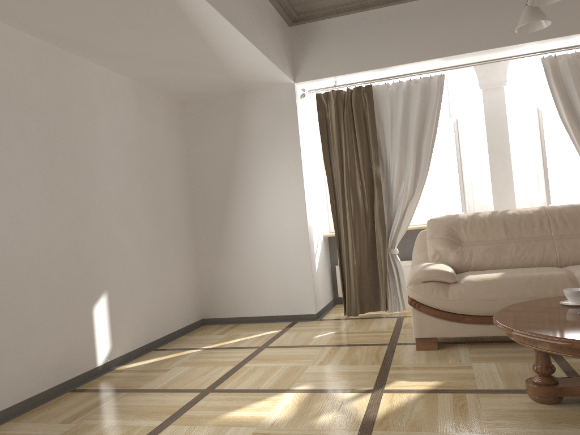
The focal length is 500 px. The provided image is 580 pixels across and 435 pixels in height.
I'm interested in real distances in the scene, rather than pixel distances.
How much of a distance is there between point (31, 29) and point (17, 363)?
6.69 feet

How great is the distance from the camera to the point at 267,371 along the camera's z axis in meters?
3.26

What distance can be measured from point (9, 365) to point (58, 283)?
0.59 m

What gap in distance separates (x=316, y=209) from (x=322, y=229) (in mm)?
284

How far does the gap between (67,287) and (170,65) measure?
190cm

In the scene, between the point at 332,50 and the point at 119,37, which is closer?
the point at 119,37

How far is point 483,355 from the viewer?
3.17 m

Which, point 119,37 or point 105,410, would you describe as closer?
point 105,410

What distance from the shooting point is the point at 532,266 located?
3696mm

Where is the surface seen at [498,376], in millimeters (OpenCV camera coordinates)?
(1143, 870, 2750)

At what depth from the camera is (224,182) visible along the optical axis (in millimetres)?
5082

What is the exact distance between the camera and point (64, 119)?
136 inches

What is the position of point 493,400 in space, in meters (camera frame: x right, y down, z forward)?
(0.98, 0.88, 2.41)

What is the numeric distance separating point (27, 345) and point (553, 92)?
14.9 feet

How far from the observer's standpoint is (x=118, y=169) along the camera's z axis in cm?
401

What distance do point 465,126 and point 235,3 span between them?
3.02m

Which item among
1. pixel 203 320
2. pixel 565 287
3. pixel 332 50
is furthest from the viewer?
pixel 203 320

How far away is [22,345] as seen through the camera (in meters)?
2.94

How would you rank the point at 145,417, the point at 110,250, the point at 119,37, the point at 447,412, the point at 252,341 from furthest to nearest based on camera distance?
the point at 252,341 > the point at 110,250 > the point at 119,37 > the point at 145,417 > the point at 447,412

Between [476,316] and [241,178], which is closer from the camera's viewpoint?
[476,316]

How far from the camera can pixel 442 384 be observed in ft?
8.85

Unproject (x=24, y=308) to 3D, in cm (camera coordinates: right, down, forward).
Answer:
(-157, 54, 298)

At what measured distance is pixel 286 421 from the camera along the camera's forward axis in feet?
7.86
